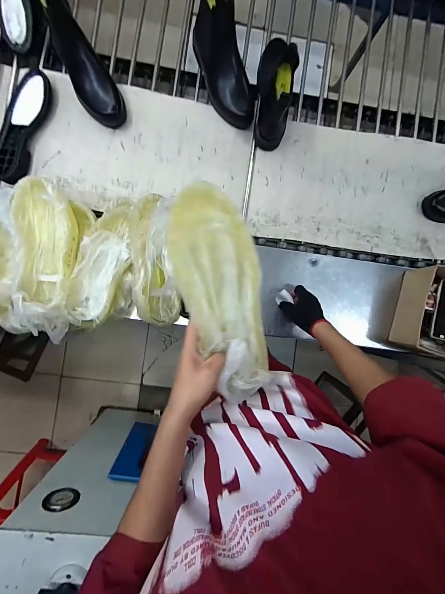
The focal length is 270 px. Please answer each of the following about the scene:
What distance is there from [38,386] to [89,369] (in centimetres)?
39.9

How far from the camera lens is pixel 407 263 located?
783 mm

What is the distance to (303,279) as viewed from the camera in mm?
713

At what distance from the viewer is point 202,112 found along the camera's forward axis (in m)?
0.738

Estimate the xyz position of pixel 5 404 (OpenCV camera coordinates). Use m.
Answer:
(-1.153, 0.571, 1.451)

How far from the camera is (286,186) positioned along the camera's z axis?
758 mm

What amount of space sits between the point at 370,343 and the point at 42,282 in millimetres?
835

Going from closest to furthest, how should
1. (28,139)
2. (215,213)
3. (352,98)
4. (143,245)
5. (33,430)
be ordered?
(215,213) → (143,245) → (28,139) → (352,98) → (33,430)

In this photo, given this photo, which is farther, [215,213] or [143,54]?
[143,54]

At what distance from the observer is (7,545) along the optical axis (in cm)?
60.5

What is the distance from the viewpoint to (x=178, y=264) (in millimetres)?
381

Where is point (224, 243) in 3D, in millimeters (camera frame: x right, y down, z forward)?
(4, -76, 393)

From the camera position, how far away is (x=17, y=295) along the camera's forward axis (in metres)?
0.545

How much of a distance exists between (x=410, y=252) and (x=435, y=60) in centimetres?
61.5

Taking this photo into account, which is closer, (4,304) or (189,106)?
(4,304)

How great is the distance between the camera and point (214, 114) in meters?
0.740

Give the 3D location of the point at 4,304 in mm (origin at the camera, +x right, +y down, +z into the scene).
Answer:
(-496, 17, 620)

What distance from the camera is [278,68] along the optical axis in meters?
0.610

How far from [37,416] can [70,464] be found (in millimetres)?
911

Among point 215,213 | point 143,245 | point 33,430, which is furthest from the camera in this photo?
point 33,430

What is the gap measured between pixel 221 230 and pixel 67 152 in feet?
1.895

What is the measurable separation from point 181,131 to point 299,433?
0.756 metres
